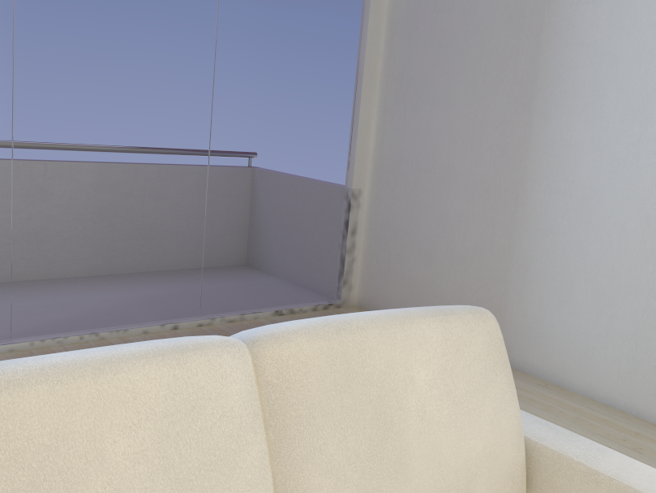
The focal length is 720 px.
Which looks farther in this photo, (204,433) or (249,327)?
(249,327)

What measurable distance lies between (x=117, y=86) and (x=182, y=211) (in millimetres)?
722

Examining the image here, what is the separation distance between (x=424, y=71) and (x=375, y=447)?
3251 mm

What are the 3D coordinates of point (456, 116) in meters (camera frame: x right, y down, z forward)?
(0.71, -0.72, 4.00)

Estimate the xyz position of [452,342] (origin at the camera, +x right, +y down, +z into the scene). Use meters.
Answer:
(0.25, 0.19, 1.45)

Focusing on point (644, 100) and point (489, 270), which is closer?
point (644, 100)

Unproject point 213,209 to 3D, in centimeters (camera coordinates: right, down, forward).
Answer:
(-62, -20, 394)

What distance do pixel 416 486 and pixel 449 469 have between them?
0.31 feet

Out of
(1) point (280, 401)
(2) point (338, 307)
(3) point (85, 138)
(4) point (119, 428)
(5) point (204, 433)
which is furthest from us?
(2) point (338, 307)

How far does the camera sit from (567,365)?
353 cm

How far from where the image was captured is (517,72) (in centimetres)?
368

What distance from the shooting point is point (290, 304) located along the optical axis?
4.42m

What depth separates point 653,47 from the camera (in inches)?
123

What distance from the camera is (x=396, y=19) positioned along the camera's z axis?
4.33 meters

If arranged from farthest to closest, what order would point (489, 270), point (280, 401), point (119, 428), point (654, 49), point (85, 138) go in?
point (489, 270) → point (85, 138) → point (654, 49) → point (280, 401) → point (119, 428)

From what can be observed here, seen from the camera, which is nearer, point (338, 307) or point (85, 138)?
point (85, 138)

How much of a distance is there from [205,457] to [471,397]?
0.60 m

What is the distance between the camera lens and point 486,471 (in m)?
1.44

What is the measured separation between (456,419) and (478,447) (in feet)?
0.28

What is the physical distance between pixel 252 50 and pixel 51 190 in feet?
4.26

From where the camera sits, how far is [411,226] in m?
4.31

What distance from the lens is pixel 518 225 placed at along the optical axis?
372cm

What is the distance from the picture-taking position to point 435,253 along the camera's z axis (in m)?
4.17
